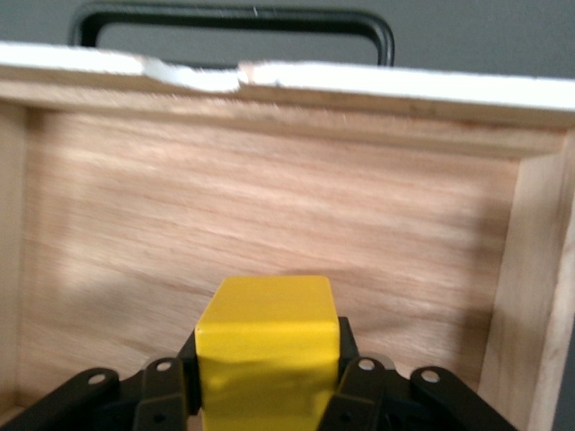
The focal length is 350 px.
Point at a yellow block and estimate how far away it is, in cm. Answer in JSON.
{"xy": [268, 329], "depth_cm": 11.9}
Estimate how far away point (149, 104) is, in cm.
17.1
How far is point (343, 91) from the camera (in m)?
0.127
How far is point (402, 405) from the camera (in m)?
0.103
